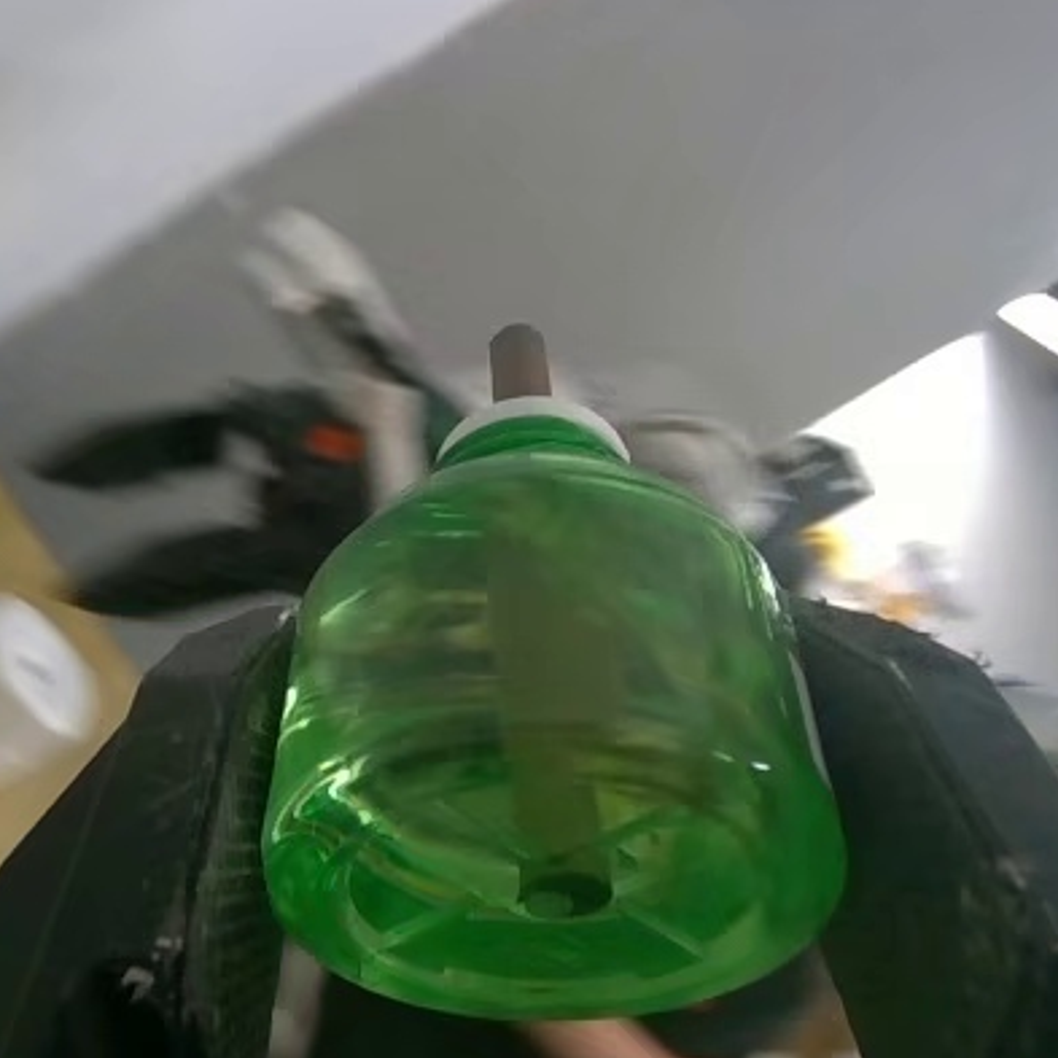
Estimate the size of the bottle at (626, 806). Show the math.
Real span ≈ 4.9 cm
Edges: (319, 570), (806, 944)
Apparent span = √((806 - 319)² + (944 - 570)²) = 614 px
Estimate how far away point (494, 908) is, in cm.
8.0
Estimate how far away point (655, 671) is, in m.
0.075
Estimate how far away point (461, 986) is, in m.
0.085
